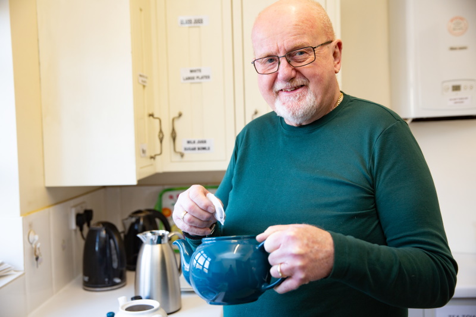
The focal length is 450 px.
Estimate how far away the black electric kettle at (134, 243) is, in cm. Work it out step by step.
Endpoints: (168, 221), (126, 268)
Real span ~ 28.7 cm
Apparent span = sqrt((168 - 126)**2 + (268 - 221)**2) = 63 px
Depth = focal length * real span / apparent span = 450 * 28.7 / 63 = 205.0 cm
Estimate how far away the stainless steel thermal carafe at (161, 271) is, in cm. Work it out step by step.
Endpoints: (168, 231), (166, 313)
Real span ~ 28.3 cm
Apparent span = sqrt((168 - 166)**2 + (313 - 231)**2) = 82 px
Depth = focal length * real span / apparent span = 450 * 28.3 / 82 = 155.3 cm
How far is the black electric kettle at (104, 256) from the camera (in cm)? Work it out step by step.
Endpoints: (104, 221), (104, 291)
Real span ~ 27.7 cm
Apparent span = 291 - 221 = 70 px
Depth = focal length * real span / apparent span = 450 * 27.7 / 70 = 178.1 cm
